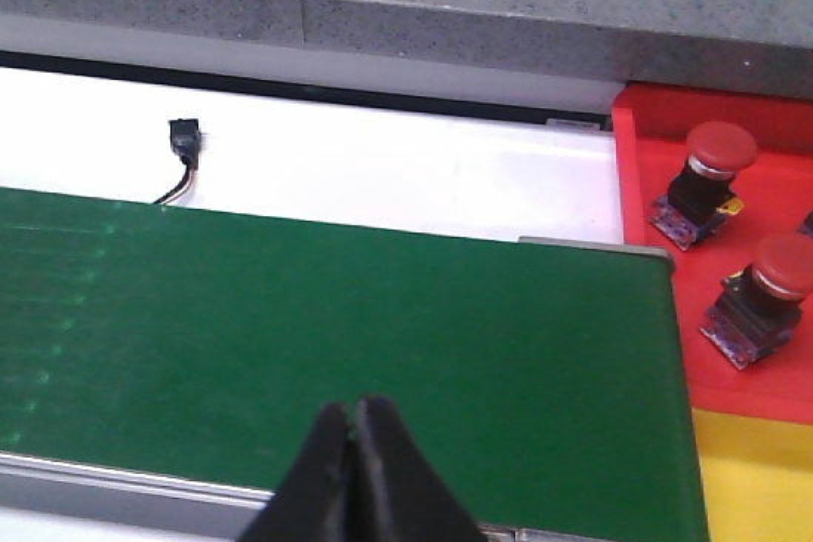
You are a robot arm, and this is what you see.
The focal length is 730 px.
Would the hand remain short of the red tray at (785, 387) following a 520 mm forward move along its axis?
no

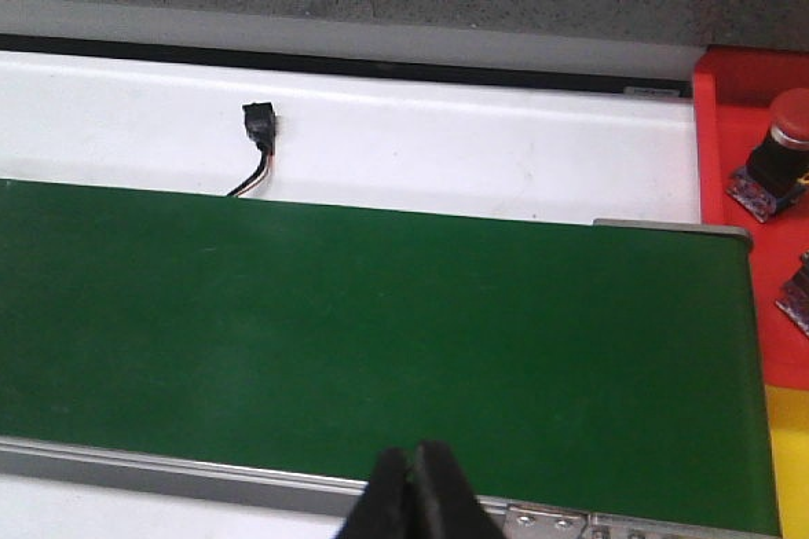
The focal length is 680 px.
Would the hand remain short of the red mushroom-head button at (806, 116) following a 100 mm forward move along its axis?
yes

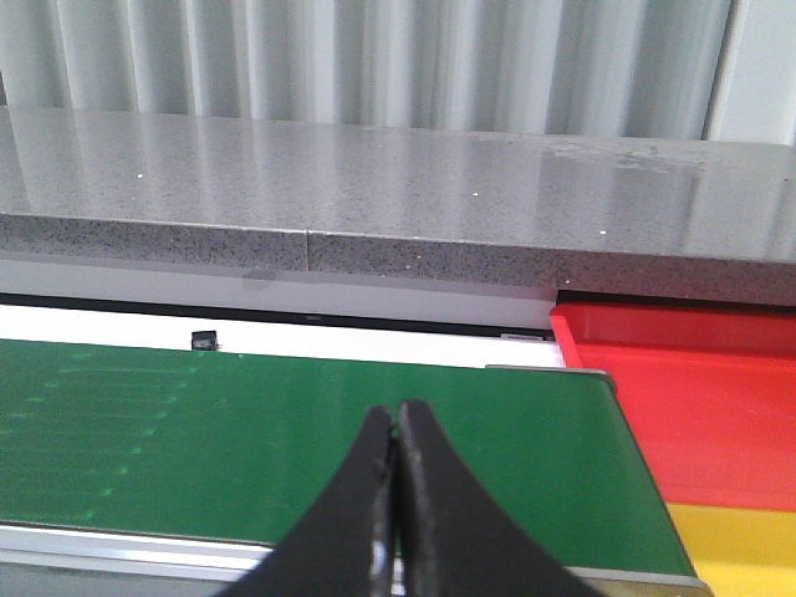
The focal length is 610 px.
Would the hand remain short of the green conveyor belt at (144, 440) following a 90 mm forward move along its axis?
yes

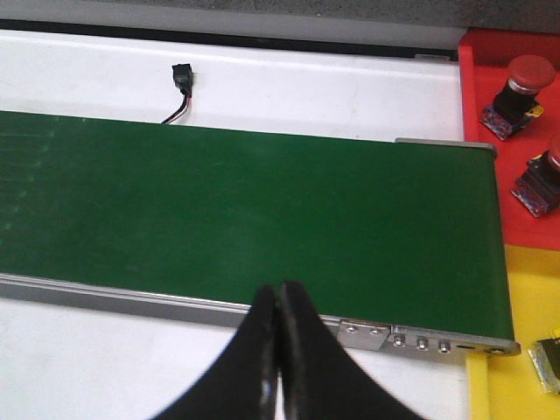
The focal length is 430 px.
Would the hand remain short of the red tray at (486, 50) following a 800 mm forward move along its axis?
no

